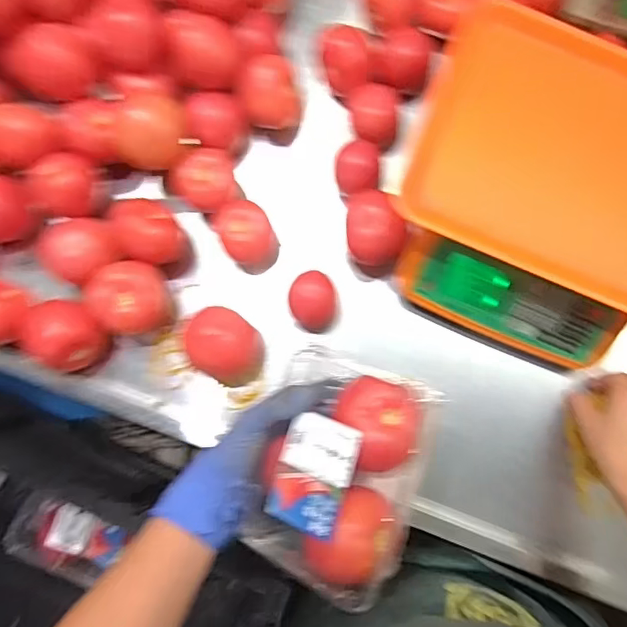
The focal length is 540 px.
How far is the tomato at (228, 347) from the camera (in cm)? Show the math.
Opposite edges: (182, 347), (265, 347)
Actual size ≈ 8.4 cm
Apparent size = 265 - 182 = 83 px
Depth = focal length × actual size / apparent size = 540 × 8.4 / 83 = 54.7 cm
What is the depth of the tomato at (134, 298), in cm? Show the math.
Opposite edges: (82, 298), (173, 299)
Actual size ≈ 9.0 cm
Apparent size = √((173 - 82)² + (299 - 298)²) = 91 px
Depth = focal length × actual size / apparent size = 540 × 9.0 / 91 = 53.4 cm
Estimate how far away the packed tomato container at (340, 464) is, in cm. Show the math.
Opposite edges: (378, 370), (317, 594)
Actual size ≈ 17.6 cm
Apparent size = √((378 - 317)² + (594 - 370)²) = 232 px
Depth = focal length × actual size / apparent size = 540 × 17.6 / 232 = 41.0 cm
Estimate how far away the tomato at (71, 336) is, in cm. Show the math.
Opposite edges: (17, 342), (113, 341)
Actual size ≈ 9.6 cm
Apparent size = √((113 - 17)² + (342 - 341)²) = 96 px
Depth = focal length × actual size / apparent size = 540 × 9.6 / 96 = 54.0 cm
